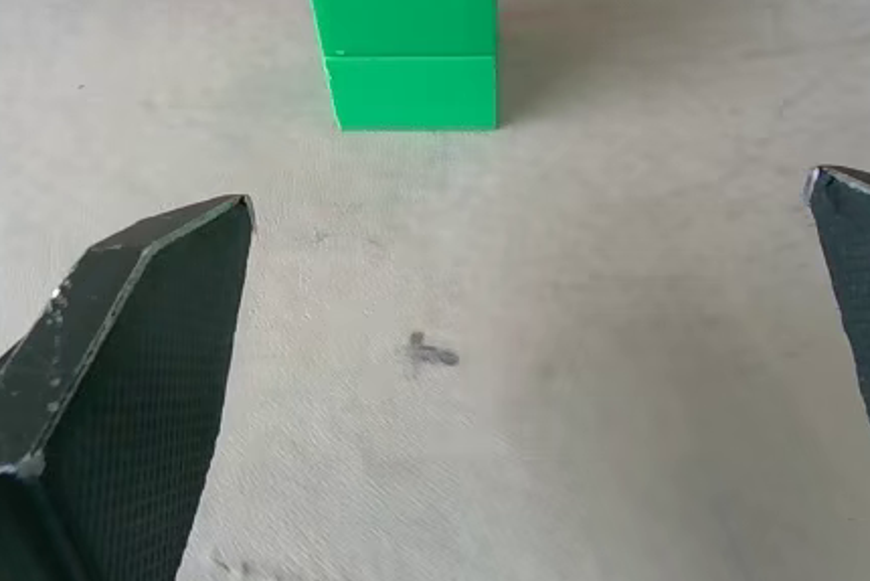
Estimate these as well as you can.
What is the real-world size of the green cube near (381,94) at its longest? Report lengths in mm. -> 30 mm
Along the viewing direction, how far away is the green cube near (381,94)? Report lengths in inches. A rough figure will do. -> 6 in
